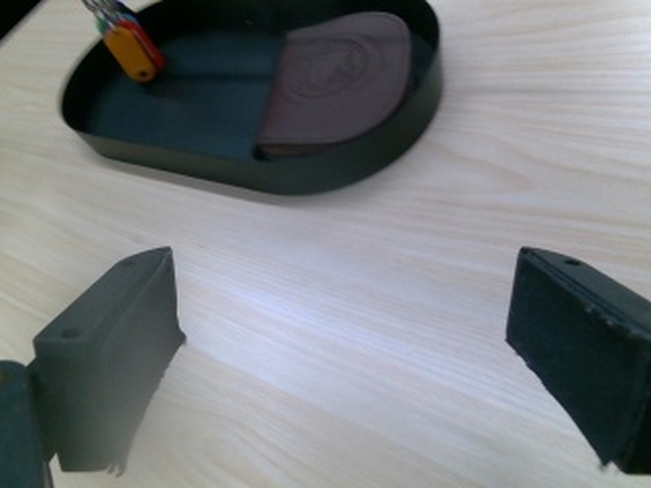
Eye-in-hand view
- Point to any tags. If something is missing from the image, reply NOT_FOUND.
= column 125, row 45
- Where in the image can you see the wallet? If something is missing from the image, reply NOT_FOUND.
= column 340, row 76
